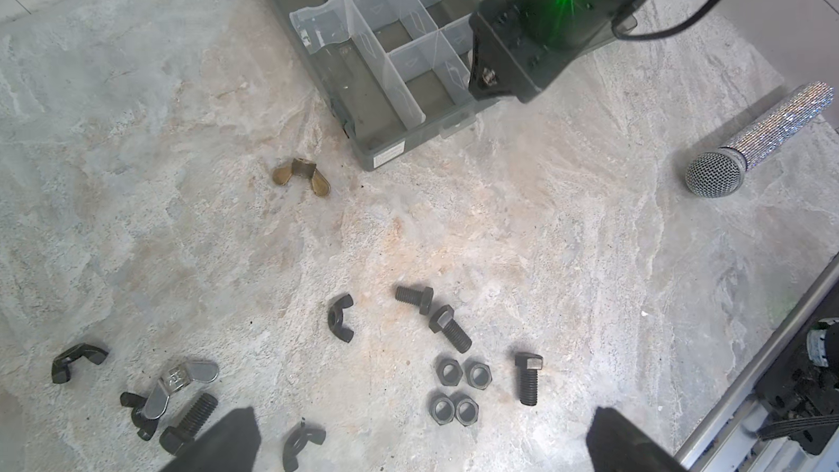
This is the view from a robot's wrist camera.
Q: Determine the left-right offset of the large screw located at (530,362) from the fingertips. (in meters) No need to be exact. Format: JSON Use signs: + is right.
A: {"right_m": 0.10}
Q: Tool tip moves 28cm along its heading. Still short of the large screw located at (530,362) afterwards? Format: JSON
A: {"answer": false}
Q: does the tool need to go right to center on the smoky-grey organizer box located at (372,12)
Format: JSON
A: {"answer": false}
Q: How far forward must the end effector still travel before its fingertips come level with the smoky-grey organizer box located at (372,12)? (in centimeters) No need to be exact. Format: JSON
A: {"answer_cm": 38}
